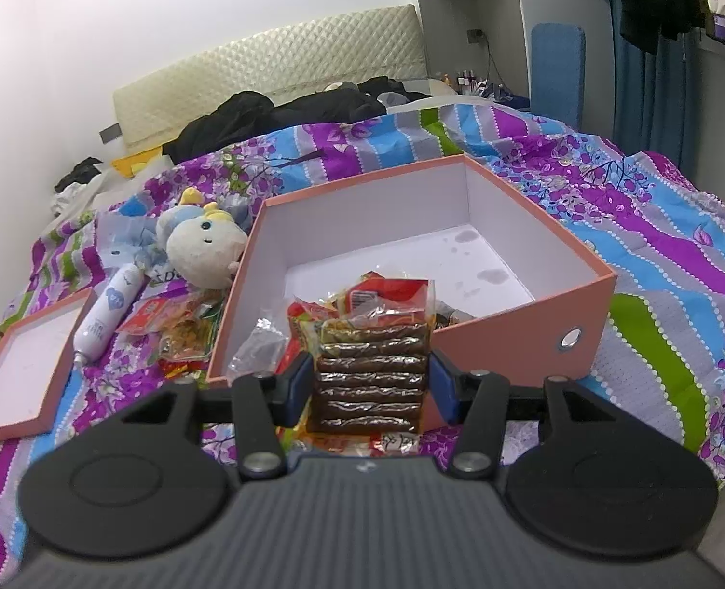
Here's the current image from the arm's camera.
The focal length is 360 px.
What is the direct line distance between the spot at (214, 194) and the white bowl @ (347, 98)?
This photo doesn't show any white bowl.

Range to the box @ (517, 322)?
8.9 inches

